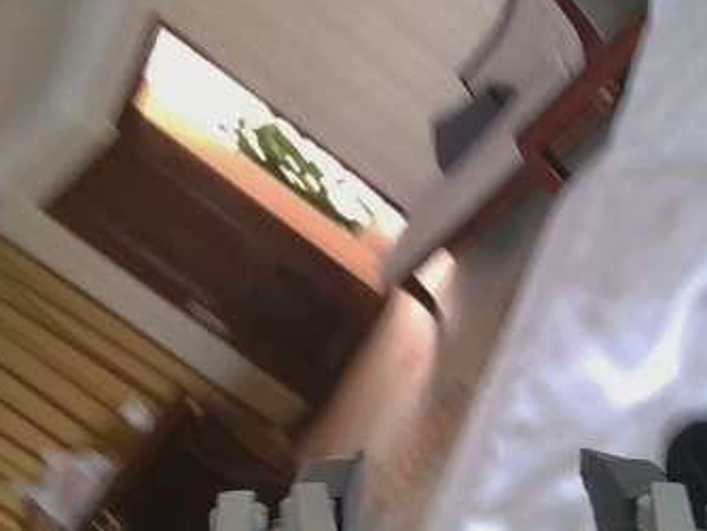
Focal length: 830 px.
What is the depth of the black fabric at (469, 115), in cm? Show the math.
True span ≈ 43.7 cm
Edge pixels: (434, 152), (501, 84)
Apparent span = √((501 − 434)² + (152 − 84)²) = 95 px
Distance = focal length × true span / apparent span = 830 × 43.7 / 95 = 381.8 cm
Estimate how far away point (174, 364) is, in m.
4.59
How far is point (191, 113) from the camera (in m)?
4.82
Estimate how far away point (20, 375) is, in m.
4.19
